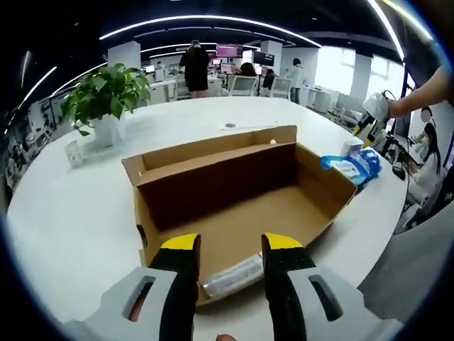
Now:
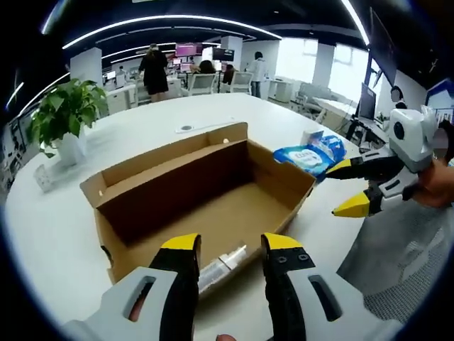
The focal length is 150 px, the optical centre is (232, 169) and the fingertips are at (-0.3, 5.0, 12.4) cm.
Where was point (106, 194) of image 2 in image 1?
[146, 176]
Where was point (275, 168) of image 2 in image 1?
[322, 173]
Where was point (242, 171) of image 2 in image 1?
[287, 173]
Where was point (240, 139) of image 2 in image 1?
[288, 141]
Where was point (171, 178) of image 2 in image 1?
[216, 170]
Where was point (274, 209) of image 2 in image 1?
[314, 215]
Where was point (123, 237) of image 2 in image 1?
[157, 221]
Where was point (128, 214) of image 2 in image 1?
[168, 199]
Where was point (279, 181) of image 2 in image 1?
[324, 187]
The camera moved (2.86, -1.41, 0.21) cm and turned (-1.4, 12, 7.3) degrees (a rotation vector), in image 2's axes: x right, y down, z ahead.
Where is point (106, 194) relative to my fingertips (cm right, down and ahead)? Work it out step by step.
In image 1: (146, 176)
Lens distortion: too large to triangulate
Estimated depth ≈ 18.5 cm
Right of the camera ≈ -21.3 cm
Down from the camera ≈ 4.3 cm
Offset = (right, down, depth) - fingertips = (-21.3, 4.3, 18.5) - (-0.3, 5.0, 12.4) = (-21.0, -0.7, 6.1) cm
Between the fingers? no
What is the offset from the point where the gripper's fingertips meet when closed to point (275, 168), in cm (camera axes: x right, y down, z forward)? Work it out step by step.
In image 1: (322, 173)
Lens distortion: too large to triangulate
Estimated depth ≈ 26.3 cm
Right of the camera ≈ 7.8 cm
Down from the camera ≈ -0.2 cm
Offset = (right, down, depth) - fingertips = (7.8, -0.2, 26.3) - (-0.3, 5.0, 12.4) = (8.1, -5.2, 13.9) cm
Between the fingers? no
